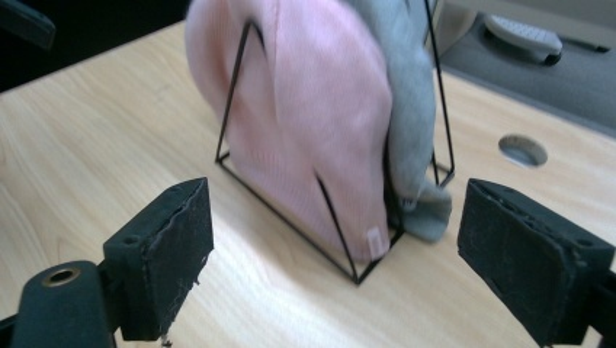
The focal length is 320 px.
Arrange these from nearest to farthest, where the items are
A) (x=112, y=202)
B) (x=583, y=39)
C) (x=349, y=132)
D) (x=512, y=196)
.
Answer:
(x=512, y=196)
(x=349, y=132)
(x=112, y=202)
(x=583, y=39)

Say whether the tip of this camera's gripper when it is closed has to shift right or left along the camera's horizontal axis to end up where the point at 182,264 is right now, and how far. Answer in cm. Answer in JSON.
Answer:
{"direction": "left", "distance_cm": 4.0}

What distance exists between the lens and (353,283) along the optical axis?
0.826ft

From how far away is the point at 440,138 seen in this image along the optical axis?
35.8 centimetres

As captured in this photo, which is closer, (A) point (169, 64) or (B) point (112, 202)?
(B) point (112, 202)

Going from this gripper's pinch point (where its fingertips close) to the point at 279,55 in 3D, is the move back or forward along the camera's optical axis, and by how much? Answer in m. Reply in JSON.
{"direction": "forward", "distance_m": 0.040}

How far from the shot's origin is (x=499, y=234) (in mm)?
80

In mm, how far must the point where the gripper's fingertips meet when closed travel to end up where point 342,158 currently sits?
74

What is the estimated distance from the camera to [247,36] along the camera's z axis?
0.191 m

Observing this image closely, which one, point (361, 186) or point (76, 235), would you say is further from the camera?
point (76, 235)

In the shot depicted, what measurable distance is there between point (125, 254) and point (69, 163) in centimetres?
35.4

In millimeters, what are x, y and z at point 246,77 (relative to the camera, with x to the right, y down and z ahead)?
(-42, -67, 218)

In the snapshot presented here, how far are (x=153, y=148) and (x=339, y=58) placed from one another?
0.269 m

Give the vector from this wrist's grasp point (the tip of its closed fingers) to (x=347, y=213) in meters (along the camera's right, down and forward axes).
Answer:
(0.019, 0.021, 0.104)

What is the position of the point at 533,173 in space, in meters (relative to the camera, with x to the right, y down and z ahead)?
(0.235, 0.000, 0.325)

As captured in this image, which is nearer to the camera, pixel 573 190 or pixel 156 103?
pixel 573 190

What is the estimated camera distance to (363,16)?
7.65 inches

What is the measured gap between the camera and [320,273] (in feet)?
0.844

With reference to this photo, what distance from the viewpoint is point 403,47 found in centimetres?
18.5

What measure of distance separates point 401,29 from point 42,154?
388 mm

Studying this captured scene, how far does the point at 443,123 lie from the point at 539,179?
0.371 ft

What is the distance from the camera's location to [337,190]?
0.201m

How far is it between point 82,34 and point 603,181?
5.141 ft

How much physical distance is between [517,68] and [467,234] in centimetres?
174.9

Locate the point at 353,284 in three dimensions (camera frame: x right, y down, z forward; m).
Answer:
(0.037, 0.089, 0.251)

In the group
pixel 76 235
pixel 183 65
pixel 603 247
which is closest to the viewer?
pixel 603 247

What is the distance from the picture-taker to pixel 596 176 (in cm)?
32.2
